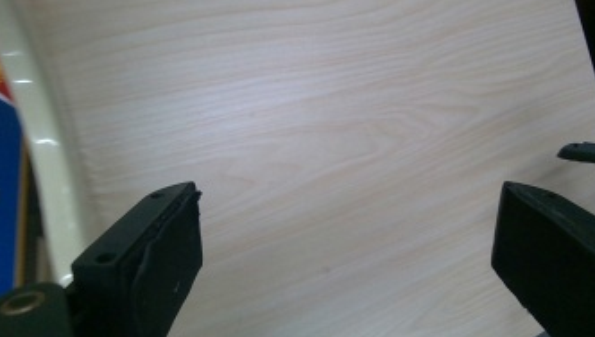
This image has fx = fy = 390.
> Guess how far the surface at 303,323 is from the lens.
307 mm.
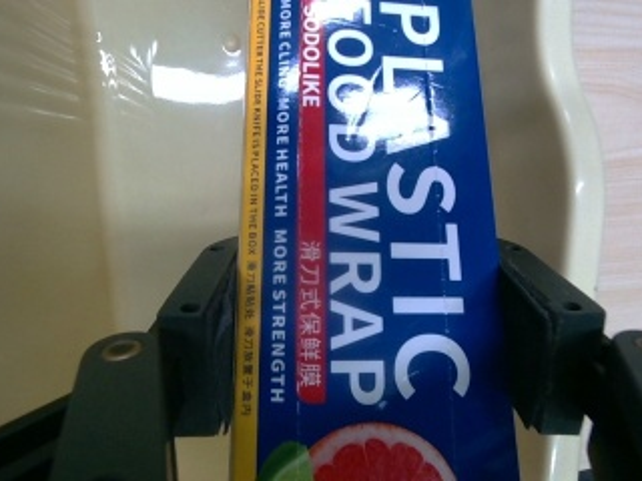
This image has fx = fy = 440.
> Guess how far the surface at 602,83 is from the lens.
261 mm.
